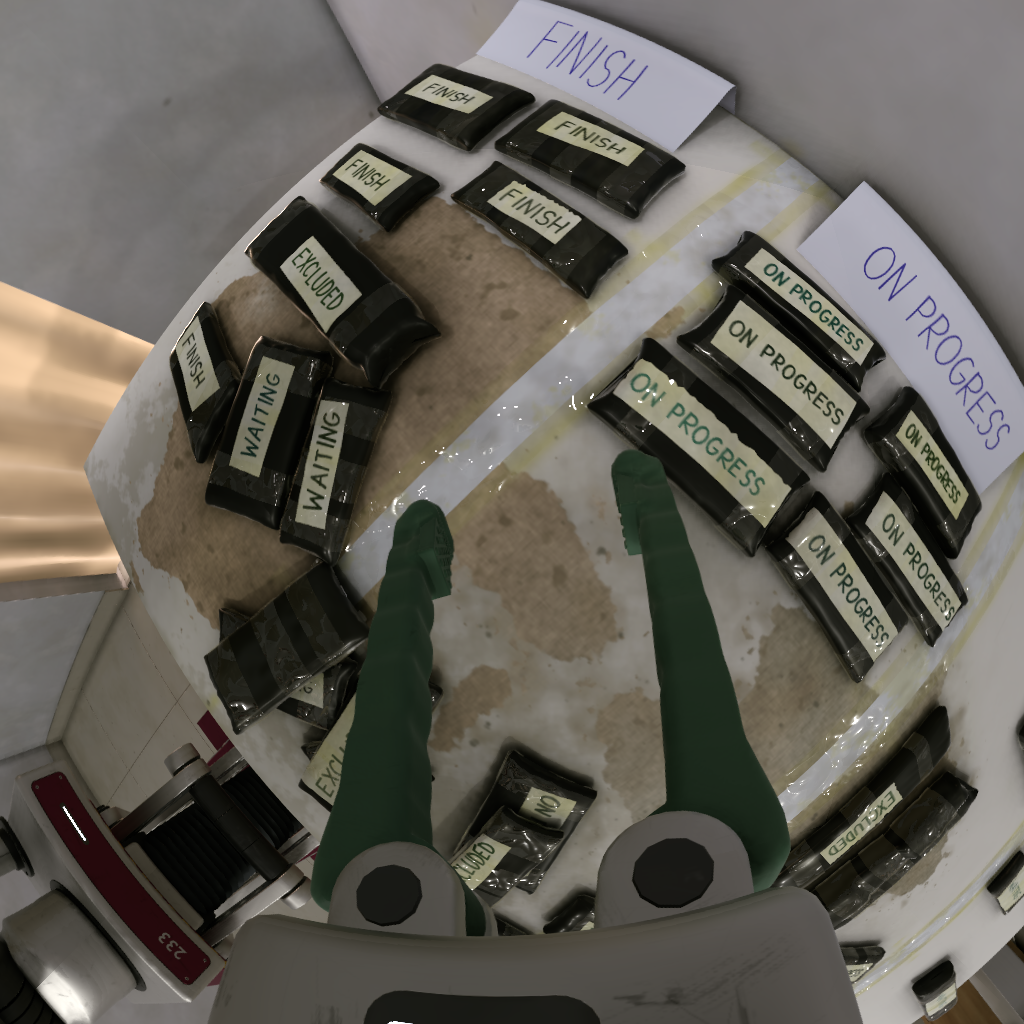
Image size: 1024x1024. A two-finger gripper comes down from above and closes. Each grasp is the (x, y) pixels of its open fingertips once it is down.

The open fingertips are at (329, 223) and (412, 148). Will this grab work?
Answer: No

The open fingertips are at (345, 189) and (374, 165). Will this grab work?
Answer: No

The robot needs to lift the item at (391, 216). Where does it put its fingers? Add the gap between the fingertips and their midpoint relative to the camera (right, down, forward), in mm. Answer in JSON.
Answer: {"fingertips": [[349, 217], [425, 167]], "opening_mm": 64, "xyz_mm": [-87, -222, 260]}

